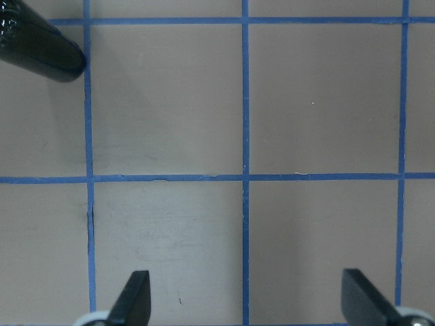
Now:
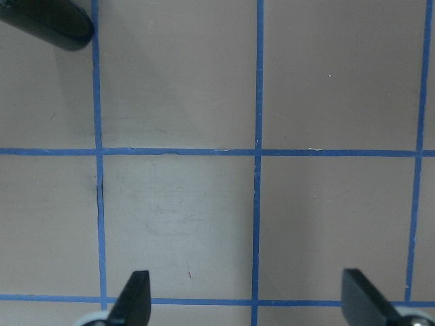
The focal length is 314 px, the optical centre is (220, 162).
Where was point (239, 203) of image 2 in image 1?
[228, 228]
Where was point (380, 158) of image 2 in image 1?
[364, 181]
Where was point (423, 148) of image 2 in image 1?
[405, 171]
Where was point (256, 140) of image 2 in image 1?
[244, 166]
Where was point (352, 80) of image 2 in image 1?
[334, 107]
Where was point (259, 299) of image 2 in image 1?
[250, 324]
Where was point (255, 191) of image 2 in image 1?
[244, 216]
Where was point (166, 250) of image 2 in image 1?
[157, 277]
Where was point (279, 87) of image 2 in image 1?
[264, 114]
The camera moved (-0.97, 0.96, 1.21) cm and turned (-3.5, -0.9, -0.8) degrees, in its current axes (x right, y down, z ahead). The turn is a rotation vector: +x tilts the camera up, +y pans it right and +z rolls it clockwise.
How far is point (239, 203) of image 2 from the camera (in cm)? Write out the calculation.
Same point in image 1: (228, 228)
Lens distortion: small
With the camera's turn undone = (228, 228) rotated by (3.5, 0.9, 0.8) degrees = (232, 208)
Disparity in x = 232 - 239 = -7 px, too small to triangulate
Depth: about 48.1 cm
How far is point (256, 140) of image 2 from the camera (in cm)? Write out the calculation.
Same point in image 1: (244, 166)
Lens distortion: small
With the camera's turn undone = (244, 166) rotated by (3.5, 0.9, 0.8) degrees = (249, 147)
Disparity in x = 249 - 256 = -7 px, too small to triangulate
Depth: about 47.0 cm
